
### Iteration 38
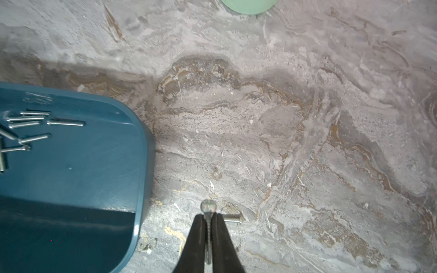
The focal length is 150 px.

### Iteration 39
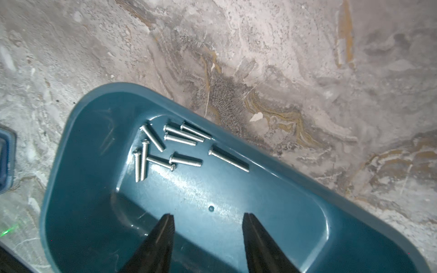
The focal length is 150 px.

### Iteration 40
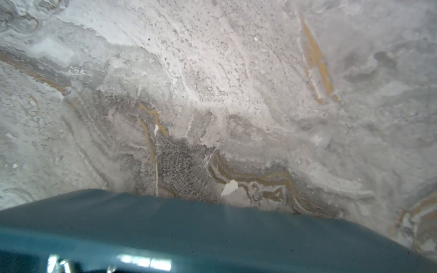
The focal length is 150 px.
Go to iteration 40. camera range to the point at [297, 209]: 98 mm.
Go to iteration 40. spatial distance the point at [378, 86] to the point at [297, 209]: 88 mm.
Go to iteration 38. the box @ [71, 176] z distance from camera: 204 mm.
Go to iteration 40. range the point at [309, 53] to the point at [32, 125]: 204 mm.
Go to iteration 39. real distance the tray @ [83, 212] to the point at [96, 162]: 50 mm.
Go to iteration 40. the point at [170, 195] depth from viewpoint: 105 mm.
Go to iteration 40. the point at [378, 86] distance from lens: 96 mm.
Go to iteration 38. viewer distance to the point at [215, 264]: 59 mm.
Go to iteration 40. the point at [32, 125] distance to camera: 115 mm.
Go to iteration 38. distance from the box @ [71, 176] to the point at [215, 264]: 237 mm.
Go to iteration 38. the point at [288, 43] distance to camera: 225 mm.
